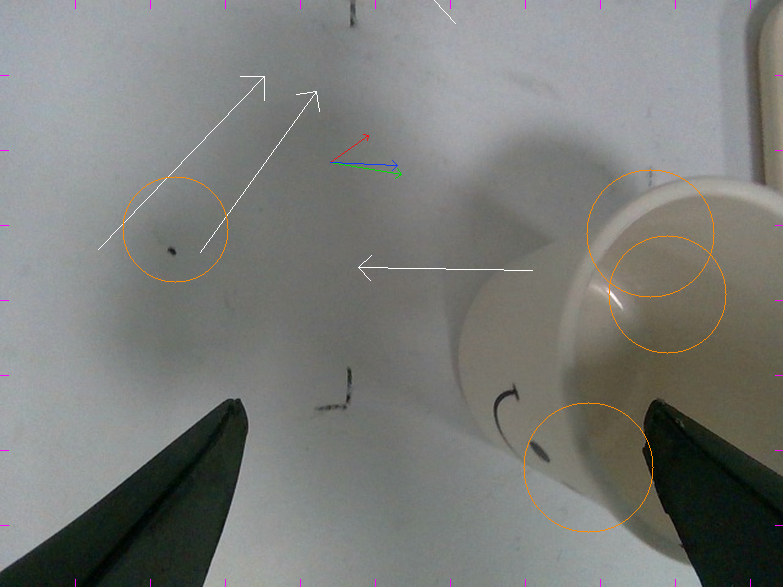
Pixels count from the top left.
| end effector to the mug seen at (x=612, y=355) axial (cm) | 8.9 |
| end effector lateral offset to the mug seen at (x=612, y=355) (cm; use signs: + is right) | 8.5 |
